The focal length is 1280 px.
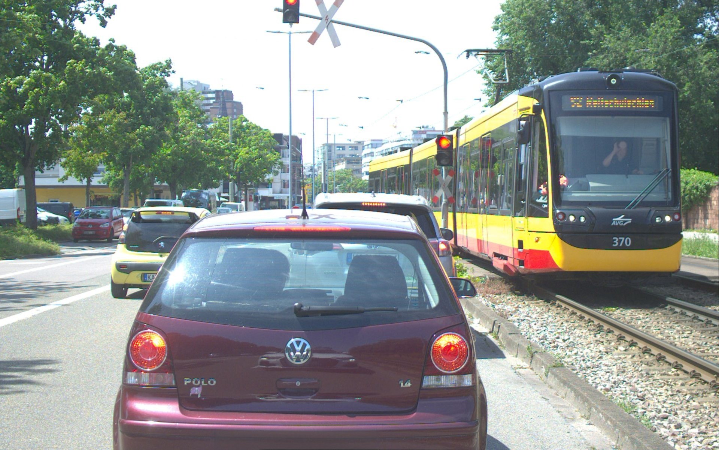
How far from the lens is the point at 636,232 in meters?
19.8

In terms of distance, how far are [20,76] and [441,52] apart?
18.3 metres

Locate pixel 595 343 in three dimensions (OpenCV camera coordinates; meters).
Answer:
(2.64, 1.36, 14.23)

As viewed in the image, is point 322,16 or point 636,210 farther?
point 322,16

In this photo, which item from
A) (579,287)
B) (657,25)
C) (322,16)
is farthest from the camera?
(657,25)

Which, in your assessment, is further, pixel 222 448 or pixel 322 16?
pixel 322 16

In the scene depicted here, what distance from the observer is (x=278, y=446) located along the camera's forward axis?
16.9 feet

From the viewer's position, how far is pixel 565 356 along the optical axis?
42.3 feet

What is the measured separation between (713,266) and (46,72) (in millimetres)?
27505

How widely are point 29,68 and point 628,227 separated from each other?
120ft

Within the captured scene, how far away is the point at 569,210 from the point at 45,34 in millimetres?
32993

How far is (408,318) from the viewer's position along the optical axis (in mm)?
5289

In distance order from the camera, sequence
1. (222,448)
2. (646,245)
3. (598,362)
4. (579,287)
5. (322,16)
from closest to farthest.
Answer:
1. (222,448)
2. (598,362)
3. (646,245)
4. (579,287)
5. (322,16)

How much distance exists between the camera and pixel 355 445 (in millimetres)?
5130

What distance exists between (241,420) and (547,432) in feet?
13.1

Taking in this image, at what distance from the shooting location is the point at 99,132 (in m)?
62.3

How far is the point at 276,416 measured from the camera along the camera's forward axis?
5.05 metres

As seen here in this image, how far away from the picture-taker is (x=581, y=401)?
994 centimetres

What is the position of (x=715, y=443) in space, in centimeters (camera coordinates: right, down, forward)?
(228, 141, 817)

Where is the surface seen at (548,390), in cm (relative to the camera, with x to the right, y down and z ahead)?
(163, 144, 1094)

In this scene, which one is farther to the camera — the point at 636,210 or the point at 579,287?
the point at 579,287

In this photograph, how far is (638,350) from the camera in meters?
13.7

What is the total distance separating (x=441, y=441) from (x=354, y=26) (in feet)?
82.9
